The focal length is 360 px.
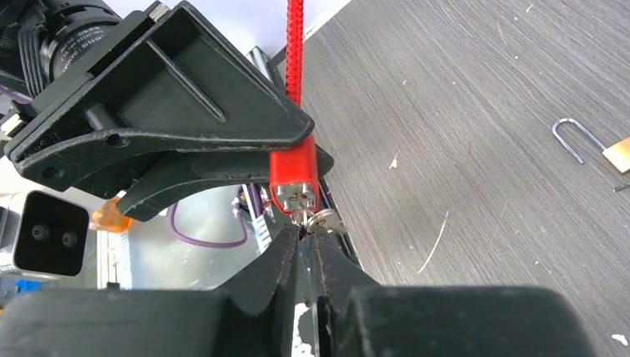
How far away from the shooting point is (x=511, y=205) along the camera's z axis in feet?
1.242

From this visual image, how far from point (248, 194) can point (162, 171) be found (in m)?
0.414

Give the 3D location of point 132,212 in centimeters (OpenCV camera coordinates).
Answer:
(-10.1, 1.9, 19.6)

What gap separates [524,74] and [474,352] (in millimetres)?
468

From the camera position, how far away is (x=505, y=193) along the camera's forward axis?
385mm

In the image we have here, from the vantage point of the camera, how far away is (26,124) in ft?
0.482

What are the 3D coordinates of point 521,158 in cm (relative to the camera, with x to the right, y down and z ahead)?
(22.2, -2.1, 38.8)

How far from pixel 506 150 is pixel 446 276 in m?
0.154

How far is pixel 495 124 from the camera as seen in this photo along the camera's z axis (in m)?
0.416

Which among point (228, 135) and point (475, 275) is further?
point (475, 275)

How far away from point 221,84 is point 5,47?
159 millimetres

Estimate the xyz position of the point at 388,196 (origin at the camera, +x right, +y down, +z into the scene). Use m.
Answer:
(0.095, 0.023, 0.463)

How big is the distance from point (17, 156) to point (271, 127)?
4.03 inches

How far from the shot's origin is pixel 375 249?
0.449m

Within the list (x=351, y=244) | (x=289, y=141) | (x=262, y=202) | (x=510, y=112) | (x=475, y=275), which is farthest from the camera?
(x=262, y=202)

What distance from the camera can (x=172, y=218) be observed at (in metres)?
0.675

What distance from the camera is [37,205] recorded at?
179mm

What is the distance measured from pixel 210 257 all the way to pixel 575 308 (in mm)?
507

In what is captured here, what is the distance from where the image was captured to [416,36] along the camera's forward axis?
522 mm

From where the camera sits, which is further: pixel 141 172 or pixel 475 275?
pixel 475 275

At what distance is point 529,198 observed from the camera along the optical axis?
1.217 ft

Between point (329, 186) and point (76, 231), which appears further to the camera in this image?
point (329, 186)

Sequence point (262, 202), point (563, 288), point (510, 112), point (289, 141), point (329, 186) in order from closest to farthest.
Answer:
1. point (289, 141)
2. point (563, 288)
3. point (510, 112)
4. point (329, 186)
5. point (262, 202)
